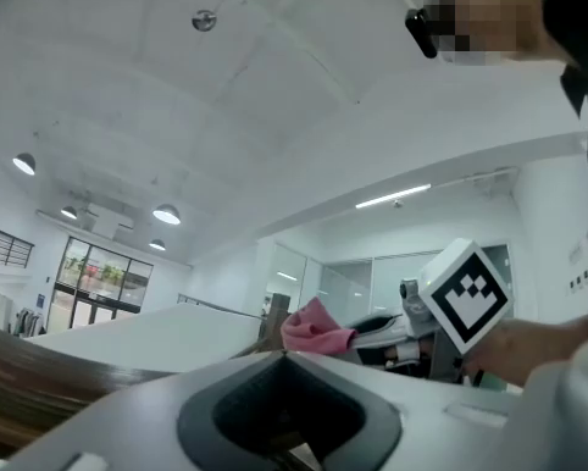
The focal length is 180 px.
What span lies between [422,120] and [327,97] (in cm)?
131.6

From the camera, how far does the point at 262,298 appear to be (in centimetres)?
272.1

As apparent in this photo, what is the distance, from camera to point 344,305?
3.14m

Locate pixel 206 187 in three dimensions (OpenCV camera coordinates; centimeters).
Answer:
(-188.4, -109.9, 380.7)

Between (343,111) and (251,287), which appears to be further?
(251,287)

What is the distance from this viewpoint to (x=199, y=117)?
96.97 inches

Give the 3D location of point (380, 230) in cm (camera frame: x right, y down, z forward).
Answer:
(155.2, -12.7, 321.8)

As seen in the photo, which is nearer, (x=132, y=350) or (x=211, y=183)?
(x=132, y=350)

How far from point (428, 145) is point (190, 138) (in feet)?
10.90

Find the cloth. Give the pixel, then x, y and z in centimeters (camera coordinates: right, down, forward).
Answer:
[316,330], at (2.6, 10.3, 18.5)

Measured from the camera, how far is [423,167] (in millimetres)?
1103

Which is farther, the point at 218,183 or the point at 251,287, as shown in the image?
the point at 218,183

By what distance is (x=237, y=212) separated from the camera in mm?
3329

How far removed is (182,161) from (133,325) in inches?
129.85

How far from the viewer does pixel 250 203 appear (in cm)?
302.6

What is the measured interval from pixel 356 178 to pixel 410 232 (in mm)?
1943

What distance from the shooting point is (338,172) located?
67.26 inches

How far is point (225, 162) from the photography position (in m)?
3.30
